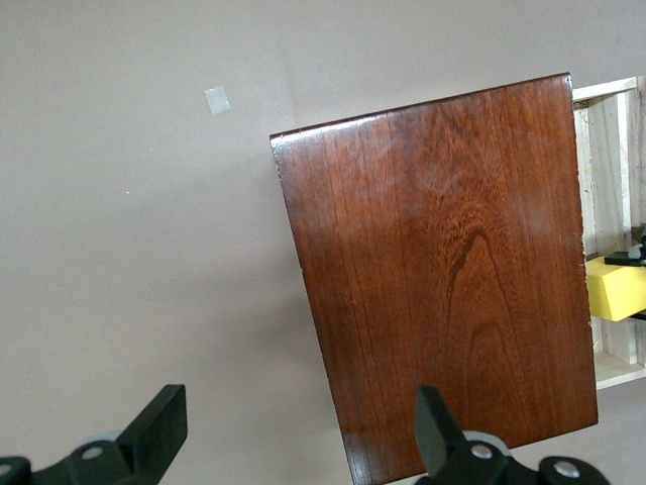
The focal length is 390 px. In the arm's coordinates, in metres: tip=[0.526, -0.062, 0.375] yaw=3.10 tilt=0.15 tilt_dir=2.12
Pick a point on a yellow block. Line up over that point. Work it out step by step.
Yellow block: at (616, 287)
Spot straight below the gripper: (295, 234)
Offset right in the picture ≈ 0.319 m
Offset up in the picture ≈ -0.034 m
Picture right, in the arm's axes = (cos(yaw), sin(yaw)) = (cos(3.10), sin(3.10)) = (-0.999, 0.042)
Picture up, in the arm's axes = (-sin(yaw), cos(yaw)) = (-0.042, -0.999)
Move = offset right * picture right + offset up * picture up = 0.319 * (-0.999, 0.042) + (-0.034) * (-0.042, -0.999) = (-0.317, 0.047) m
Target = tip + move = (0.526, -0.062) + (-0.317, 0.047) = (0.209, -0.015) m
Length of the move = sqrt((-0.317)^2 + 0.047^2) = 0.320 m
Lined up before moving (within 0.02 m)? 0.320 >= 0.02, so no
